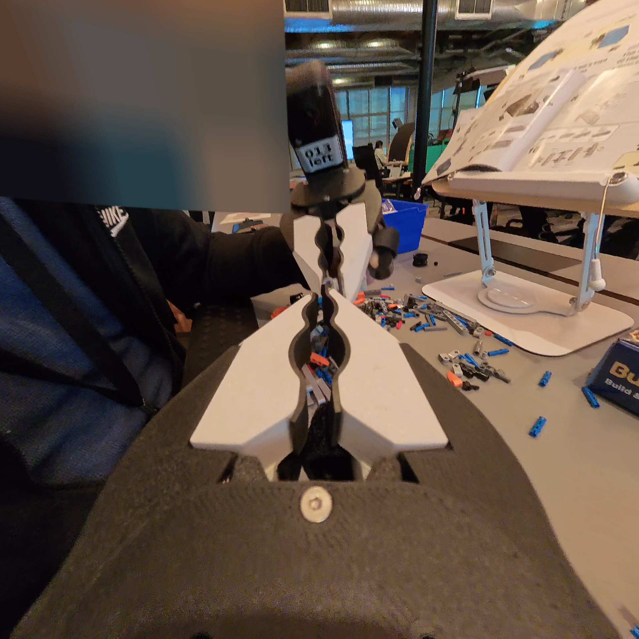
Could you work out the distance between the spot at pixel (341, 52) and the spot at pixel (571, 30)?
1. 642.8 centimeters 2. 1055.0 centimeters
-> 1. 642.8 centimeters
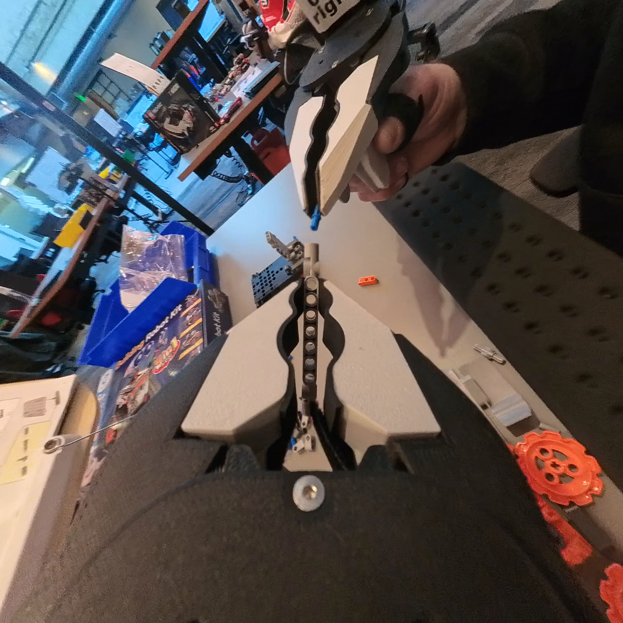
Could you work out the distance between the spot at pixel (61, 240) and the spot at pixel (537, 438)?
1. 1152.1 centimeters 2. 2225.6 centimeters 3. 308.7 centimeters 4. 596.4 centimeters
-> 3. 308.7 centimeters
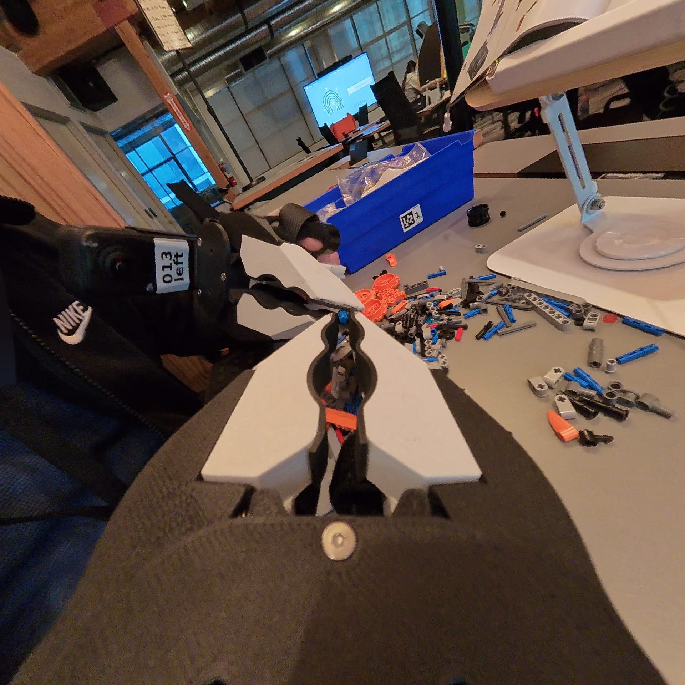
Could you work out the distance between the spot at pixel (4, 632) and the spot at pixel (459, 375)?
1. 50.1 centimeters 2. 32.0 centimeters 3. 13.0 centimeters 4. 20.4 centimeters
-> 2. 32.0 centimeters
